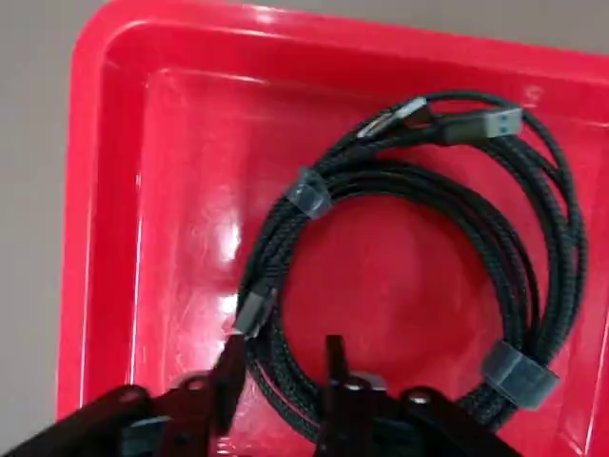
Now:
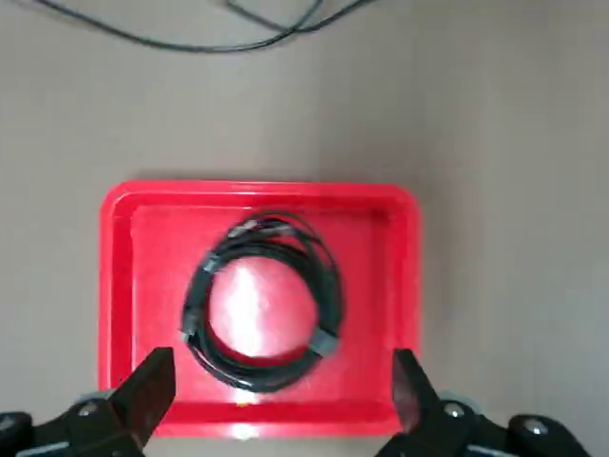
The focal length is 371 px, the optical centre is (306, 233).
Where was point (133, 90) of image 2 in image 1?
out of view
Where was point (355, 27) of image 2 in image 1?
out of view
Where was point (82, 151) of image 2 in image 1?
out of view
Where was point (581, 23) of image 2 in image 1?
out of view
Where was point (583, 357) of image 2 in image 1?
out of view
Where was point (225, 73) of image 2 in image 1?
out of view
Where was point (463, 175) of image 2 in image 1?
out of view
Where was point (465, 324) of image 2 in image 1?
out of view
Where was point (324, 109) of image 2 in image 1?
out of view
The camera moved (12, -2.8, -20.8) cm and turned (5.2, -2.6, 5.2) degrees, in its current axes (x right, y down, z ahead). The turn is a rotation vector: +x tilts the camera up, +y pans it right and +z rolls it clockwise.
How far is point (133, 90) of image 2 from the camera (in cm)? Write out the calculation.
In image 1: out of view, so can't triangulate
Estimated depth ≈ 41.5 cm
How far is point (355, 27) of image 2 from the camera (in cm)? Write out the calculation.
In image 1: out of view, so can't triangulate
Estimated depth ≈ 42.1 cm
